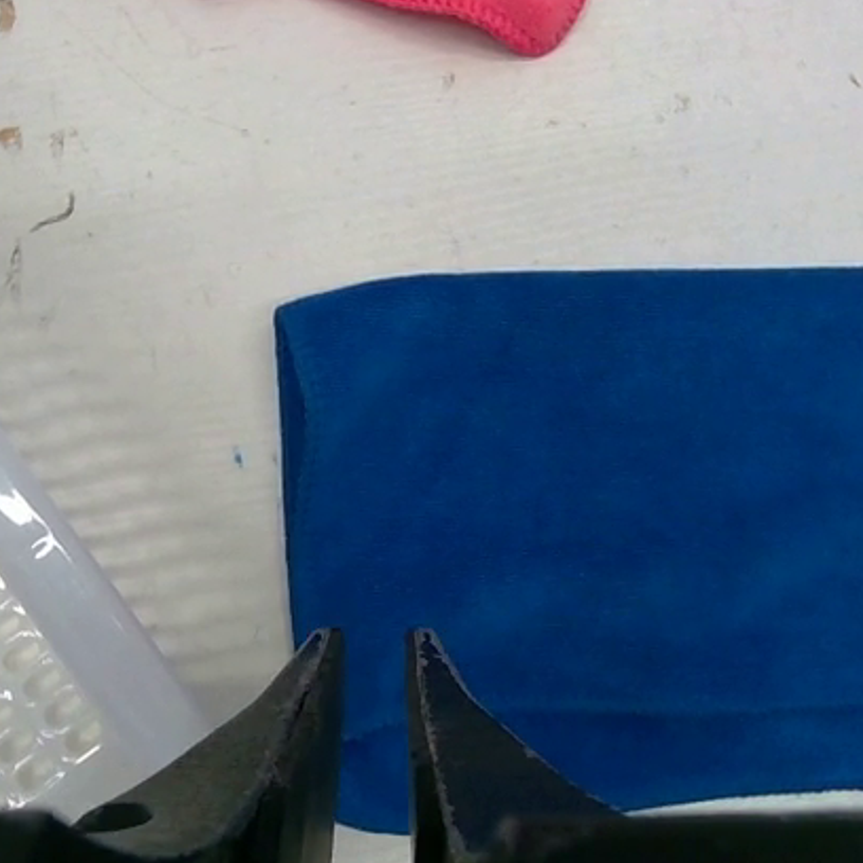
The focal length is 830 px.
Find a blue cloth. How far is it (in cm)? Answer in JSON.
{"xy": [735, 529], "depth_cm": 24.7}
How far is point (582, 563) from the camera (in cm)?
24.3
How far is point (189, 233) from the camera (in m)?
0.24
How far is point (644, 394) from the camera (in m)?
0.25
